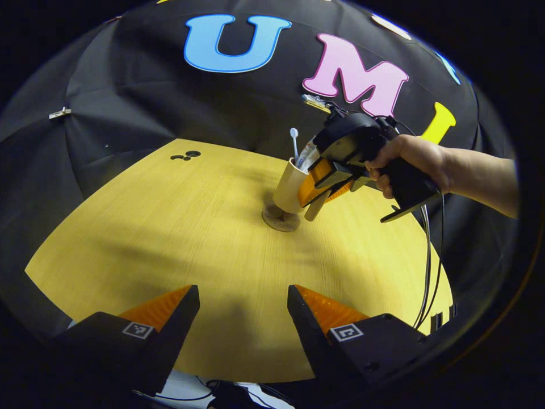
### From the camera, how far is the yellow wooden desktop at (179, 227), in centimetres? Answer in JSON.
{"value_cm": 29.6}

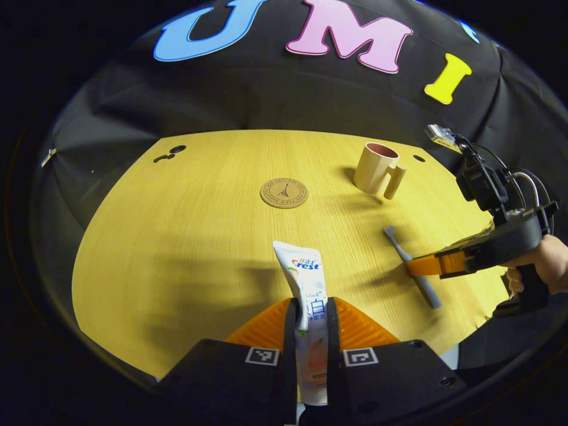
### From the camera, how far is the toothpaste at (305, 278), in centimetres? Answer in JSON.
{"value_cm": 13.2}

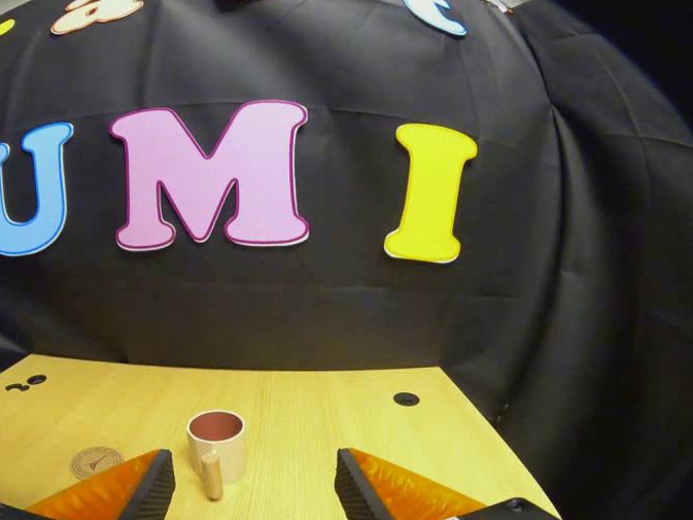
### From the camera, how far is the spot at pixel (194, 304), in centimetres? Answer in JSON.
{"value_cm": 59.2}

